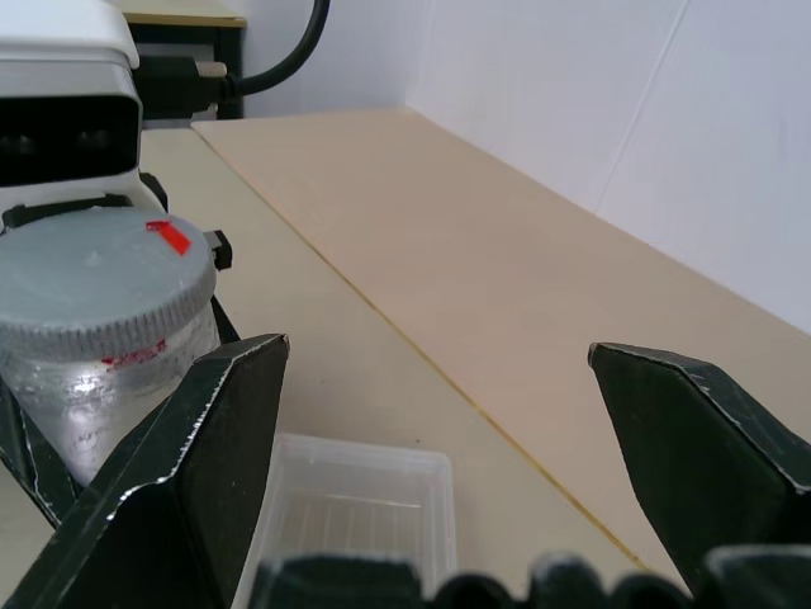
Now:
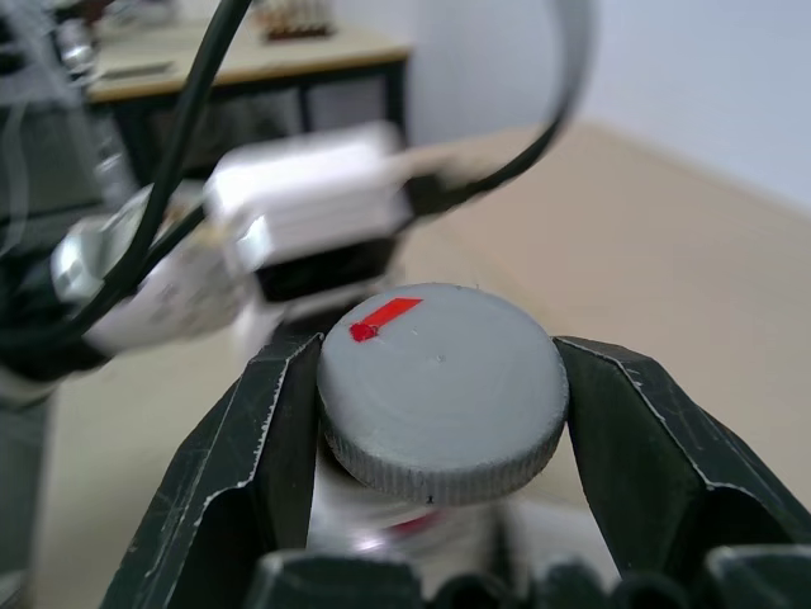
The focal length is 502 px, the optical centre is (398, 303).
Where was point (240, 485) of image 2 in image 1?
on the gripper
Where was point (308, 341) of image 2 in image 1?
on the gripper
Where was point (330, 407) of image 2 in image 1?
on the gripper
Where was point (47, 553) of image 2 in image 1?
out of view
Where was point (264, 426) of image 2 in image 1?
on the gripper
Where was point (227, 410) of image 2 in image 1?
on the gripper
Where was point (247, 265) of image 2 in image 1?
out of view
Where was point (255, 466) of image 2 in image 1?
on the gripper
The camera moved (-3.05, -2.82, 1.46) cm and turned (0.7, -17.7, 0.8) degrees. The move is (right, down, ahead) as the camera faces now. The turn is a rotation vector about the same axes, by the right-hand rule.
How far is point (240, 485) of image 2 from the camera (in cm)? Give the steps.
Match in image 1: it moves with the camera, so can't triangulate
Estimated depth ≈ 5.9 cm
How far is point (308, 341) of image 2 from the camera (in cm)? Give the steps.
Match in image 1: it moves with the camera, so can't triangulate
Estimated depth ≈ 9.1 cm
